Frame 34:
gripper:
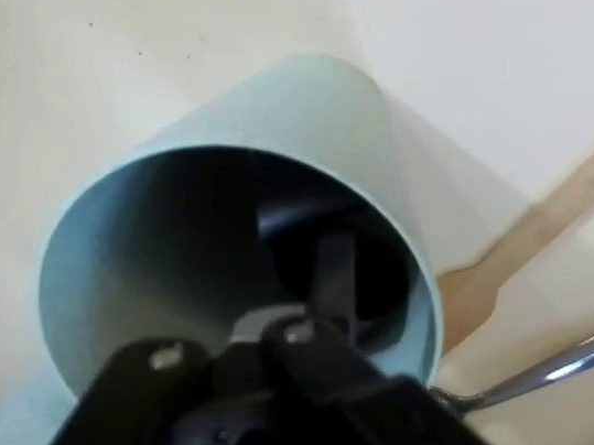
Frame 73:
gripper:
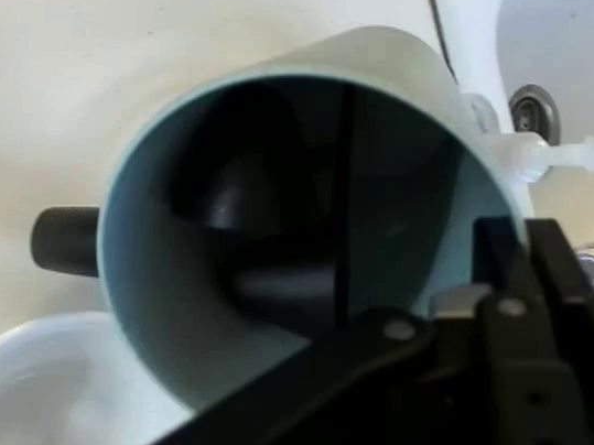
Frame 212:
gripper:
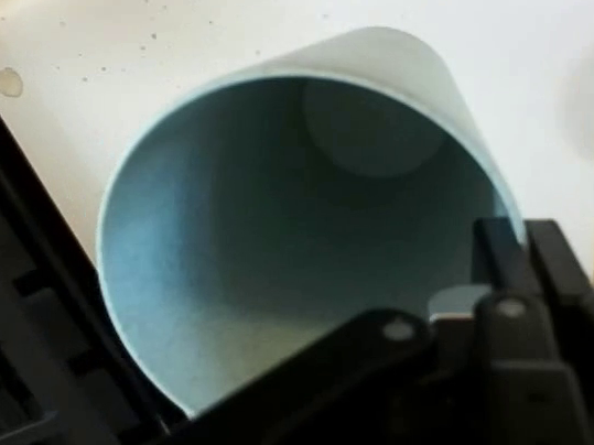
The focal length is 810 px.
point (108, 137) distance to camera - 36.1 centimetres
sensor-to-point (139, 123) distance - 35.6 centimetres
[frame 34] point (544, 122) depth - 27.3 centimetres
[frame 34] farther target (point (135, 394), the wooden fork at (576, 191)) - the wooden fork at (576, 191)
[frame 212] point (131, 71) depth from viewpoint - 34.6 centimetres
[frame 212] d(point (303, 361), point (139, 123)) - 25.9 centimetres
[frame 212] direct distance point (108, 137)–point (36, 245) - 6.9 centimetres
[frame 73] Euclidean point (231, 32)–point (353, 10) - 9.2 centimetres
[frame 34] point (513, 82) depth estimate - 26.9 centimetres
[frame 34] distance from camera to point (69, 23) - 29.1 centimetres
